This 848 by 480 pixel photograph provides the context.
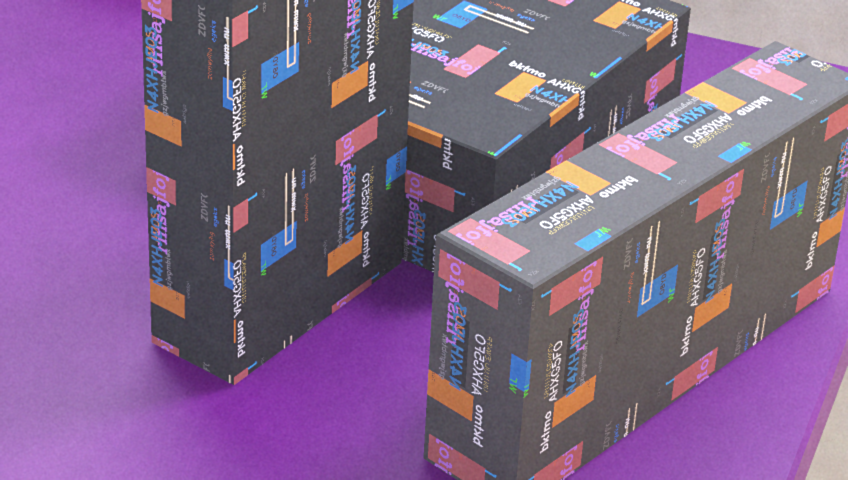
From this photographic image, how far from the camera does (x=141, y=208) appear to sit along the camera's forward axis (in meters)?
0.86

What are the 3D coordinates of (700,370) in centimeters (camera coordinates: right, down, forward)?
(9.6, 4.5, 78.3)

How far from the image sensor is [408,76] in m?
0.79

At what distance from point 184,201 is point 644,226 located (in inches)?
6.04

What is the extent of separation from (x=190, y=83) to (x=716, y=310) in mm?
197

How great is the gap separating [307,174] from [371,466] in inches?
3.98

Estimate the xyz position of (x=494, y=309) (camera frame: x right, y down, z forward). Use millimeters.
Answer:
(22, 21, 692)

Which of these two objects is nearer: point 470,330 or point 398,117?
point 470,330

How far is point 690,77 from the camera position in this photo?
0.96 meters

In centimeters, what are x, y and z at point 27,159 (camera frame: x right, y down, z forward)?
(-15.6, -3.2, 88.8)

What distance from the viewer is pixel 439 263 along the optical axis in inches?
27.60

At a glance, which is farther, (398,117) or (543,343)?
(398,117)

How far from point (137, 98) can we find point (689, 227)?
289mm

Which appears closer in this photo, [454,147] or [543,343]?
[543,343]

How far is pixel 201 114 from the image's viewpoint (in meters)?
0.72

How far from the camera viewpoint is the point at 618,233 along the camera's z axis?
701 mm

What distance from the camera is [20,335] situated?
79.4cm

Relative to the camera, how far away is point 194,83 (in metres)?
0.72

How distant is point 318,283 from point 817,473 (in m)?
0.44

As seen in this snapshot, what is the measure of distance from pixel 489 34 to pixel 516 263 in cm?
19.9

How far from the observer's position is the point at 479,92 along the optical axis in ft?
2.72
